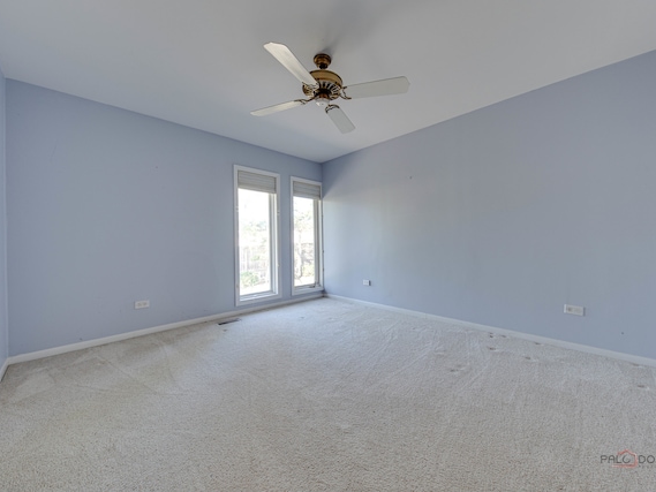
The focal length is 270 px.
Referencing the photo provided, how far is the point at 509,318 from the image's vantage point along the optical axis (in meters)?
2.97

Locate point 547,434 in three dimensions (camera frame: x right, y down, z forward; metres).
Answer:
(1.26, 1.08, 1.49)

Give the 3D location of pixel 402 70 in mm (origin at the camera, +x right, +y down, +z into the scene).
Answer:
(683, -1573, 2409)

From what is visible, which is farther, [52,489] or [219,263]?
[219,263]

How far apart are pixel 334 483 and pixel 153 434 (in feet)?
3.63

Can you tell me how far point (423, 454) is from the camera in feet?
4.60

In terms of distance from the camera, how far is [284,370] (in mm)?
2379

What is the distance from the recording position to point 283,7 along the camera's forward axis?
1.80 meters

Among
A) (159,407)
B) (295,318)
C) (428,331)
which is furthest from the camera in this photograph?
(295,318)

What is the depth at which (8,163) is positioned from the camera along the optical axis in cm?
265

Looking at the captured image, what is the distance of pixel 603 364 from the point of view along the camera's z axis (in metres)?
2.23

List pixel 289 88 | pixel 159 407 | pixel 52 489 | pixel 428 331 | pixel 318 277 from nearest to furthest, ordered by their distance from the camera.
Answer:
pixel 52 489
pixel 159 407
pixel 289 88
pixel 428 331
pixel 318 277

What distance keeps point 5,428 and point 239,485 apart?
161 centimetres

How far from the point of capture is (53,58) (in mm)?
2381

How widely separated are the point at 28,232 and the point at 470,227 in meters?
4.62

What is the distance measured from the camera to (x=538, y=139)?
2.73 m

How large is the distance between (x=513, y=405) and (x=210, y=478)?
187 cm

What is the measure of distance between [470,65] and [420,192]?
168cm

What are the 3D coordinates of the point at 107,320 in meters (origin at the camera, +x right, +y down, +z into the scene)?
(-2.40, 0.82, 3.13)

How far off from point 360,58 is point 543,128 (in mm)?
2036

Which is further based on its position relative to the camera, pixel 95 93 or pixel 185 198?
pixel 185 198

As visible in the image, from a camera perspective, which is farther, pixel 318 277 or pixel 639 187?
pixel 318 277

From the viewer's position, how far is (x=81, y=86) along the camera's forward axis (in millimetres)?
2800
